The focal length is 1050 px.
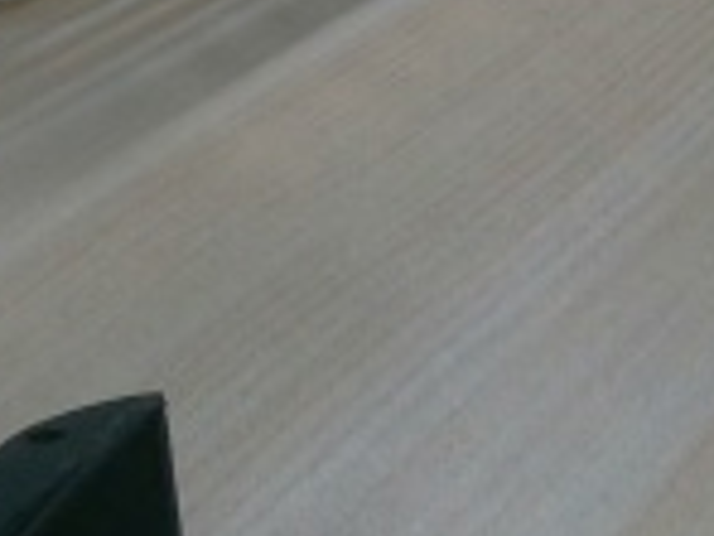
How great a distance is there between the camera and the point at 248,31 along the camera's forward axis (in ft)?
0.57

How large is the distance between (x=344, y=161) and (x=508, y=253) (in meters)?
0.03

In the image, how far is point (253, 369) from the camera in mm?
134

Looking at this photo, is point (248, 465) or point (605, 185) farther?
point (605, 185)

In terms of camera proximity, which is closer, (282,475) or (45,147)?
(282,475)

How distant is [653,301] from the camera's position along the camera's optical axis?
0.14 m

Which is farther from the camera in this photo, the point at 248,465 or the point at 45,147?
the point at 45,147

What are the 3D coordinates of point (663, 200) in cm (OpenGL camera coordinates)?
(4.5, 1.0, -15.1)

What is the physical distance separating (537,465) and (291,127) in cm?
6.5

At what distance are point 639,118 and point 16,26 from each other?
9.5 cm

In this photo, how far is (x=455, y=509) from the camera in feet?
0.40

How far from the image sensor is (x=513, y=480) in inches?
4.84

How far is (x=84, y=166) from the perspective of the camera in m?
0.15

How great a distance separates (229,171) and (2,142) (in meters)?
0.03

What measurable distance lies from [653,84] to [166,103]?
7.5 centimetres

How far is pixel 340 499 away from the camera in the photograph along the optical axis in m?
0.12

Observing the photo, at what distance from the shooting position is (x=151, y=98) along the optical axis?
0.16m

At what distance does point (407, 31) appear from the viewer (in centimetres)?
17.4

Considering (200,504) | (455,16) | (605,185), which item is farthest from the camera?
(455,16)

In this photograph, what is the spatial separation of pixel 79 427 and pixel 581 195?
3.47 inches

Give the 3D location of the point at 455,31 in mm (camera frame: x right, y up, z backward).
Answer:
(17, 38, -174)

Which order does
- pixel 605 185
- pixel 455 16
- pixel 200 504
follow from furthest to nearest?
1. pixel 455 16
2. pixel 605 185
3. pixel 200 504

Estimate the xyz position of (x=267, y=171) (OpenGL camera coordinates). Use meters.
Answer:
(-0.012, 0.013, -0.155)
